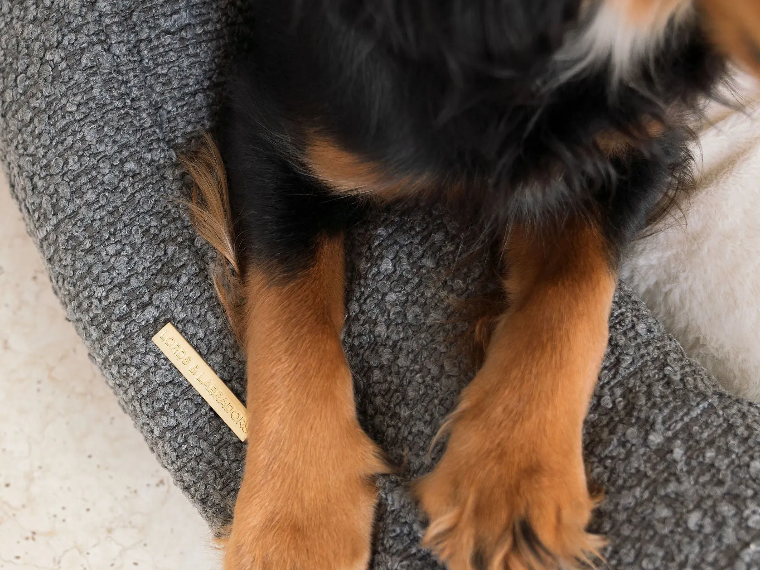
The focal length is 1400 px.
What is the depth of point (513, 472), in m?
0.401
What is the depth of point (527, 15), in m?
0.343
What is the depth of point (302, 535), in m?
0.415
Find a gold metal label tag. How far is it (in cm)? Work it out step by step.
Location: (203, 379)
Edges: (161, 328), (247, 438)
Apparent span = √((247 - 161)² + (438 - 328)²) = 140 px
Physical span ≈ 4.6 cm
Distance from the camera = focal length · physical span / apparent span = 1400 · 4.6 / 140 = 46.0 cm
